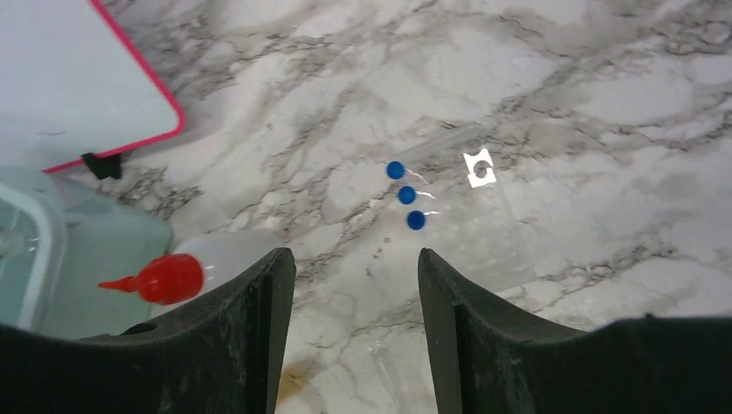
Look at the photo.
Q: Splitting the photo down the middle, which half would be safe to throw away if the red nozzle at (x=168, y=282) is needed, right or left?
A. right B. left
A: A
Q: To bring the red nozzle to the middle of the view, should the viewport pan left or right?
A. right B. left
A: B
